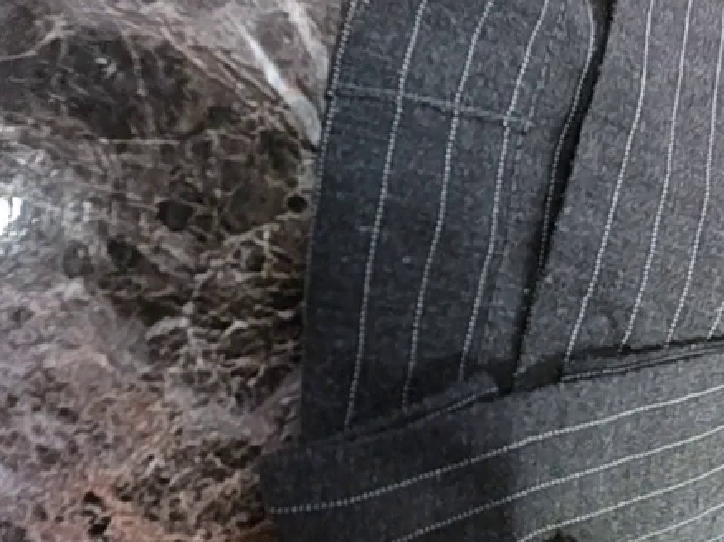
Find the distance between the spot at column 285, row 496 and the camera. 8.7 centimeters
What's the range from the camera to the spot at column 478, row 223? 10.4 centimeters
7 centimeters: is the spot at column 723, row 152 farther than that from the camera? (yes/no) yes
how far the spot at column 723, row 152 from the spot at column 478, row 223 7.4 centimeters
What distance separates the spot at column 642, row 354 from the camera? 11.5 centimeters
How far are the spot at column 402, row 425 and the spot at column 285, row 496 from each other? 2.4 centimeters
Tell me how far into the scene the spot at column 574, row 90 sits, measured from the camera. 11.0 centimeters
